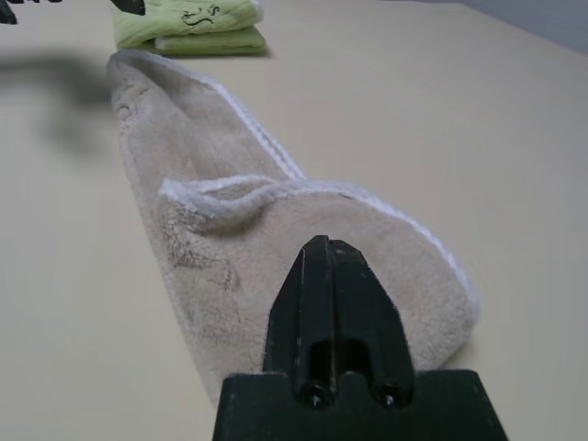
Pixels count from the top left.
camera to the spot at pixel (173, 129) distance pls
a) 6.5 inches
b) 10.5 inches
b)
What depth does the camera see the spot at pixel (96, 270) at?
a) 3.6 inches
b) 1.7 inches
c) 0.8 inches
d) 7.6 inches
d)
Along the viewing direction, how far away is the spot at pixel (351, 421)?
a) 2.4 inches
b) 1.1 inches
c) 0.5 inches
a)
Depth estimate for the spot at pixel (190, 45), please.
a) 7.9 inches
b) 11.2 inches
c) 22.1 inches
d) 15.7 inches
d)
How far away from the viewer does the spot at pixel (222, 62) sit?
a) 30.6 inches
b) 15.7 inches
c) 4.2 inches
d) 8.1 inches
b)
